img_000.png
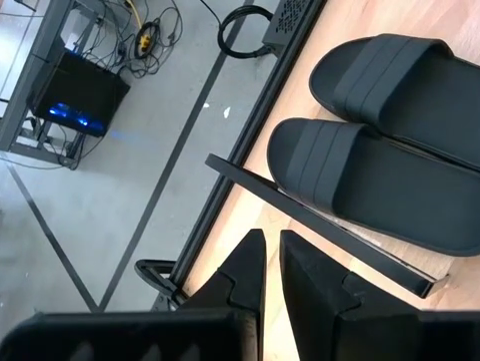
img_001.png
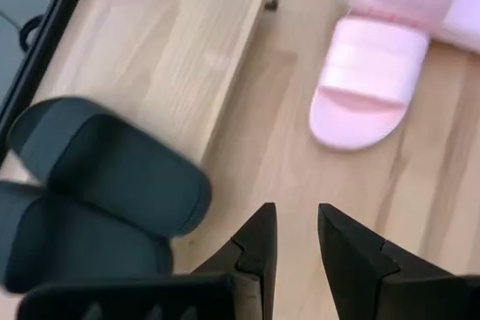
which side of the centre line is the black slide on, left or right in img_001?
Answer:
Left
